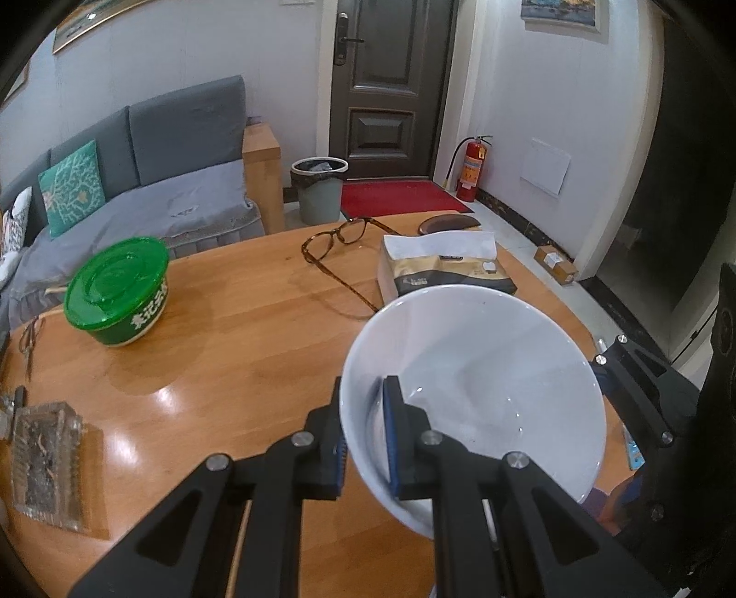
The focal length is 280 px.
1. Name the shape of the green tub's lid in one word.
Round
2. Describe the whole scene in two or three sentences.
A black gripper holds a white bowl over a wooden table in a living room. The table also holds a green lidded tub, a pair of glasses, a pack of tissues and a clear square dish. Behind it are a grey-blue sofa, a bin, a dark door with a red mat and a fire extinguisher.
3. the depth at the point at [193, 232] in cm? Tell me briefly.
73.1 cm, roughly.
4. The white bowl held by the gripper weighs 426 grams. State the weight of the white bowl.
426 grams
5. depth of the large white bowl @ [479, 368]
(in cm) Answer in a sentence.
I'd say 15.0 cm.
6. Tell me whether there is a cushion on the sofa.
Yes, there is a teal patterned cushion on the sofa.
